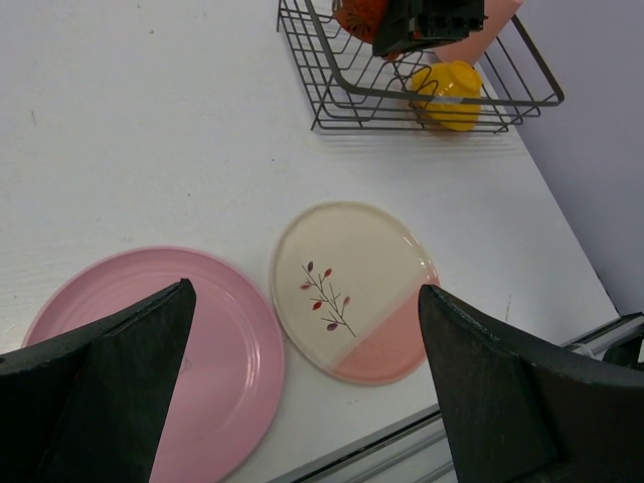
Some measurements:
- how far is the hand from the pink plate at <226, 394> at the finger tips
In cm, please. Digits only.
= 24.1
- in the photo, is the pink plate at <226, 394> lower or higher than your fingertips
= lower
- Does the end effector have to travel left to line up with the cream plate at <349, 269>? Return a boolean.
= false
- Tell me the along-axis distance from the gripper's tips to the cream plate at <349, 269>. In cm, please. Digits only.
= 17.9
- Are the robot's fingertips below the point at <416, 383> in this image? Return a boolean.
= false
